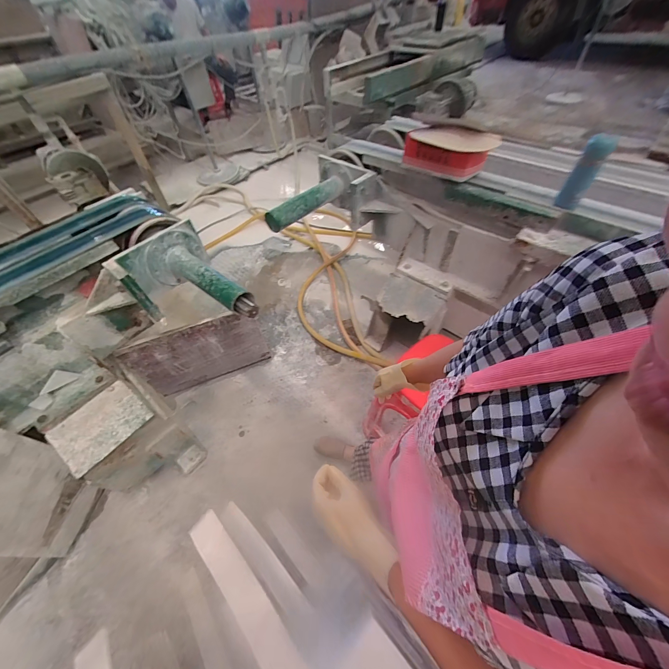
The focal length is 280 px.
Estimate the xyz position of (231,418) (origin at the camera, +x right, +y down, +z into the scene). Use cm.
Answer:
(-50.0, 40.9, 136.8)

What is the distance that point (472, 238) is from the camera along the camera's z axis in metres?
1.114

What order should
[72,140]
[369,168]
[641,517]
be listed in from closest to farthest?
[641,517] → [369,168] → [72,140]

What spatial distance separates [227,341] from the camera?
1.332 meters

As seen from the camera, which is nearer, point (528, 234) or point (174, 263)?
point (528, 234)

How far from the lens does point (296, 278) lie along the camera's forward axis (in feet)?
6.584

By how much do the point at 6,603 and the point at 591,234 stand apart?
92.18 inches

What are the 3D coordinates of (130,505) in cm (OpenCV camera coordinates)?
(-83.4, 70.0, 115.5)

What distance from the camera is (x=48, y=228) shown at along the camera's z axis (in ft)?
3.373

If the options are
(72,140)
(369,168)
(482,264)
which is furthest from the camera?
(72,140)

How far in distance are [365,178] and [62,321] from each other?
1234 mm

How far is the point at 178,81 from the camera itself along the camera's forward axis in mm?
2033

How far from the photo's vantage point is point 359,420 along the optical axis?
4.374 feet

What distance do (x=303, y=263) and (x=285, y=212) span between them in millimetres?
880

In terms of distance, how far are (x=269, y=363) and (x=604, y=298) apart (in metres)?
1.475

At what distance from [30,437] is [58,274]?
561 millimetres

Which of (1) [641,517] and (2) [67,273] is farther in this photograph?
(2) [67,273]

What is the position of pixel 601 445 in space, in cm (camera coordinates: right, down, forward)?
(14.5, 6.1, 15.4)

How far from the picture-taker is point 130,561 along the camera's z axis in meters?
1.059

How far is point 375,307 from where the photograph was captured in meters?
1.440

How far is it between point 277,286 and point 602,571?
195.6 centimetres

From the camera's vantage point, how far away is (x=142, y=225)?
101.5 centimetres

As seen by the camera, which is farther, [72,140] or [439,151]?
[72,140]
